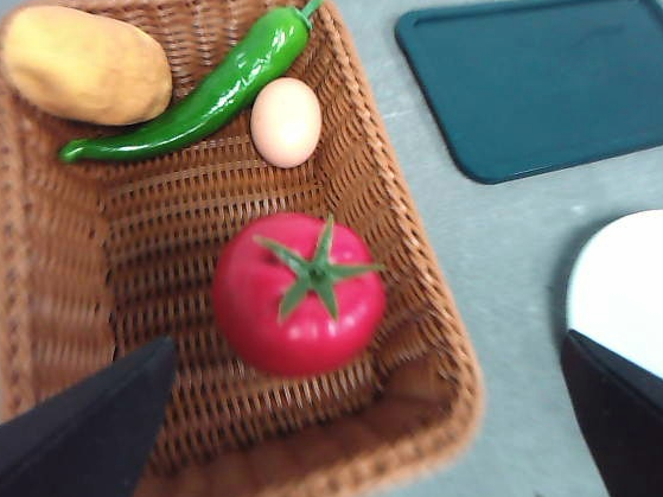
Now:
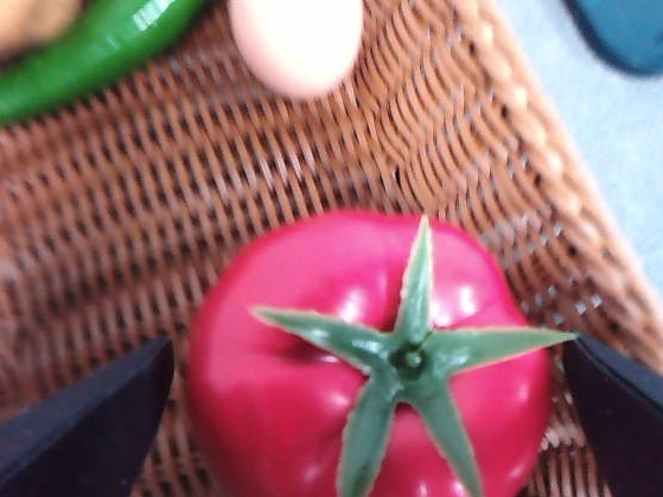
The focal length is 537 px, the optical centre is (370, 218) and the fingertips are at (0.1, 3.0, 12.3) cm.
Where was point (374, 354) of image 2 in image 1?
[303, 269]
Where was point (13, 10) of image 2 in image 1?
[145, 102]
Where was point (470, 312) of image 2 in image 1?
[347, 261]
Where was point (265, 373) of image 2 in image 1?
[255, 269]
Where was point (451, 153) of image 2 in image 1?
[358, 204]
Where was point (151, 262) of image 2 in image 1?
[188, 246]
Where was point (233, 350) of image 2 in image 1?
[242, 259]
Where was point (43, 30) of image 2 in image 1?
[151, 114]
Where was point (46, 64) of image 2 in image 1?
[148, 133]
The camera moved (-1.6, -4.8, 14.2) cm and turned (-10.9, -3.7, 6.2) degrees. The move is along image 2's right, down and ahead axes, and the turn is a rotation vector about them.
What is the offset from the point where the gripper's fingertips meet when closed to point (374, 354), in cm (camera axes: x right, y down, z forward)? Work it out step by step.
Same point in image 1: (303, 269)
Lens distortion: small
Without the rotation = (303, 269) rotated by (10.9, 3.7, -6.2) degrees = (338, 172)
Shift in y = 172 - 354 = -182 px
Pixels from centre = 172 - 218 = -46 px
Depth = (focal length * move down - pixels from centre * move ahead) / shift = (537 * (-4.8) - (-46) * 14.2) / (-182) = (-2577.6 - (-653.2)) / (-182) = -1924.4 / (-182) = 10.6 cm
Right of the camera = (x - centre x) * depth / focal length = (374 - 370) * 10.6 / 537 = 0.1 cm
Down from the camera = (y - centre y) * depth / focal length = (354 - 218) * 10.6 / 537 = 2.7 cm
Offset = (right, down, depth) - fingertips = (0.1, 2.7, 10.6) - (0.1, 3.0, 12.3) = (0.0, -0.3, -1.7) cm
If I closed now, would that point be between the fingertips? yes
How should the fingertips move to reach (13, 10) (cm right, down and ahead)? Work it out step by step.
Same point in image 1: (145, 102)
Lens distortion: small
Without the rotation = (145, 102) rotated by (10.9, 3.7, -6.2) degrees = (156, 19)
Shift in x = 156 - 13 = 143 px
Pixels from centre = 156 - 370 = -214 px
Depth = (focal length * move right - pixels from centre * move ahead) / shift = (537 * (-1.6) - (-214) * 14.2) / 143 = (-859.2 - (-3038.8)) / 143 = 2179.6 / 143 = 15.2 cm
Right of the camera = (x - centre x) * depth / focal length = (13 - 370) * 15.2 / 537 = -10.1 cm
Down from the camera = (y - centre y) * depth / focal length = (10 - 218) * 15.2 / 537 = -5.9 cm
Offset = (right, down, depth) - fingertips = (-10.1, -5.9, 15.2) - (0.1, 3.0, 12.3) = (-10.2, -8.9, 2.9) cm
If I closed now, would that point be between the fingertips? no
